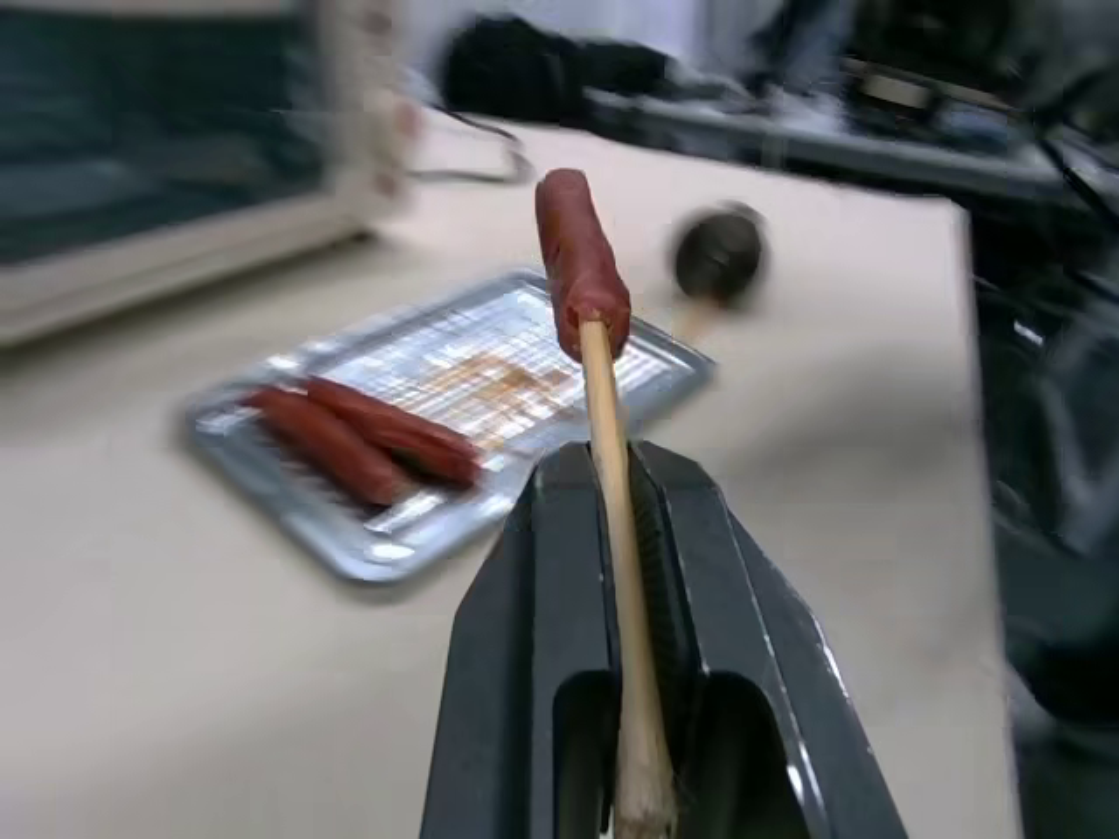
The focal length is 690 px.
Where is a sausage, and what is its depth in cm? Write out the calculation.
Pixel: (579, 263)
Endpoints: (546, 271), (614, 257)
Span in pixels = sqrt((614 - 546)^2 + (271 - 257)^2) = 69 px
Actual span: about 1.5 cm
Distance from the camera = focal length * actual span / span in pixels = 690 * 1.5 / 69 = 15.0 cm
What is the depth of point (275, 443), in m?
0.278
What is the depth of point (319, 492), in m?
0.254
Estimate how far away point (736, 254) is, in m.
0.426
